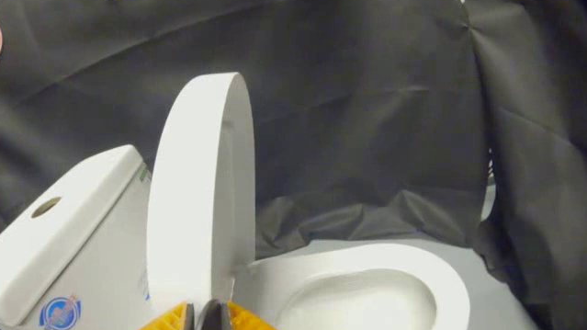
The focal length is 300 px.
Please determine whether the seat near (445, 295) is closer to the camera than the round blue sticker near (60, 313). No
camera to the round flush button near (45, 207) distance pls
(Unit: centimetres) ~28.4 centimetres
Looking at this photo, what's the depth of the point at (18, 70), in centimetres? ~58.2 centimetres
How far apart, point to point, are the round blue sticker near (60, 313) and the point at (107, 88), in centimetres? ~78.6 centimetres
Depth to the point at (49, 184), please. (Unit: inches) ~30.7 inches
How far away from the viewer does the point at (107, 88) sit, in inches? ~29.1 inches
